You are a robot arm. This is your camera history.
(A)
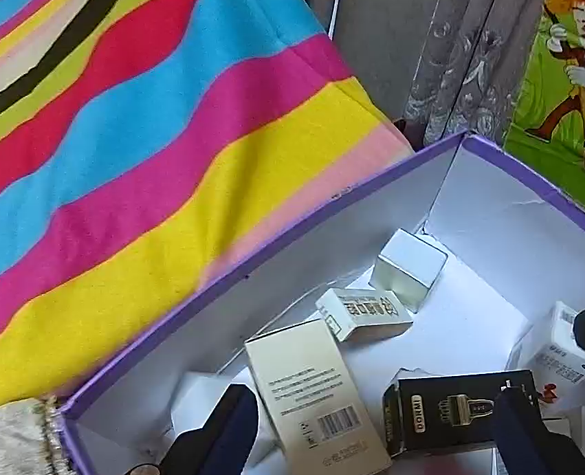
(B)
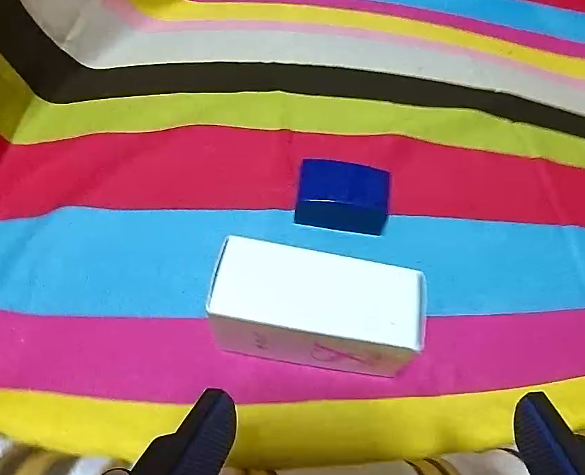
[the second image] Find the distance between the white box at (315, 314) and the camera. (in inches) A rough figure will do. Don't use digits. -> Six inches
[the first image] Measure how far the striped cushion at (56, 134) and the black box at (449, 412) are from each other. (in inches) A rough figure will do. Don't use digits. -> Twelve inches
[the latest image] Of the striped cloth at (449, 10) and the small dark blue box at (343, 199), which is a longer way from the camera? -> The striped cloth
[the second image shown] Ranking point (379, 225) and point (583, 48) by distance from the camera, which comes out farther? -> Point (583, 48)
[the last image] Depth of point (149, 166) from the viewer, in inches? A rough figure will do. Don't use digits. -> Ten inches
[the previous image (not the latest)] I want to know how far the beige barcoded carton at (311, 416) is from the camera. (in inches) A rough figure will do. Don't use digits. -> Eight inches
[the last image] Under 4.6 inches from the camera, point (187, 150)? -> No
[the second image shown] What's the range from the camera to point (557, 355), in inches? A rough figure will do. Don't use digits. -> Eight inches
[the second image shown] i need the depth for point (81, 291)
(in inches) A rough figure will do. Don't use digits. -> Eight inches
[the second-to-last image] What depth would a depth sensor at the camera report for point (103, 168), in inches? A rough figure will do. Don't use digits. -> Nine inches
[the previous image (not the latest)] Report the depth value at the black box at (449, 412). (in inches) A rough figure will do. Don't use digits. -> Seven inches
